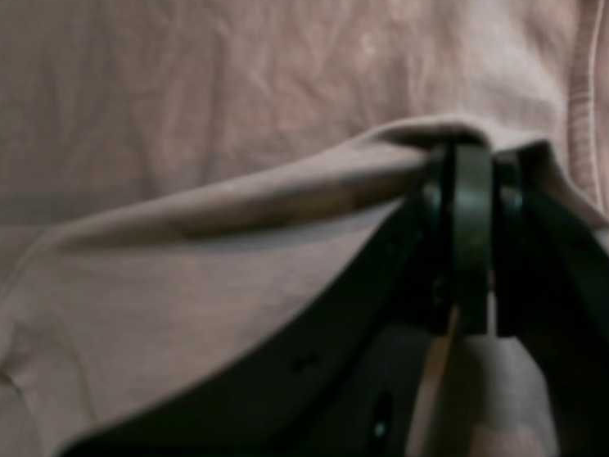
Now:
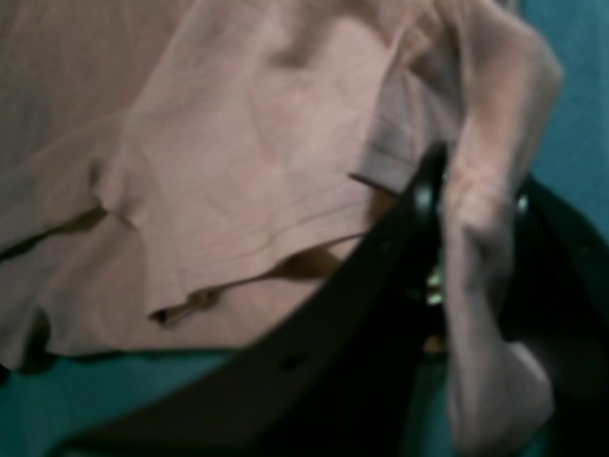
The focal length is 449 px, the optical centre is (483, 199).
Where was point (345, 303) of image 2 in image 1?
on the gripper
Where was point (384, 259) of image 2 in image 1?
on the gripper
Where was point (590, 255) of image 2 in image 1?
on the gripper
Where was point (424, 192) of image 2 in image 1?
on the gripper
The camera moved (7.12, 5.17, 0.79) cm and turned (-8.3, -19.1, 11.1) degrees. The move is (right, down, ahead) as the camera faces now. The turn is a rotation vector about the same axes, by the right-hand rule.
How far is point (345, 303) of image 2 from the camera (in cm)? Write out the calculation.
Same point in image 1: it moves with the camera, so can't triangulate
Depth ~ 6.8 cm
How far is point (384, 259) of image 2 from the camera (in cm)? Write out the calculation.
Same point in image 1: it moves with the camera, so can't triangulate
Depth ~ 7.8 cm
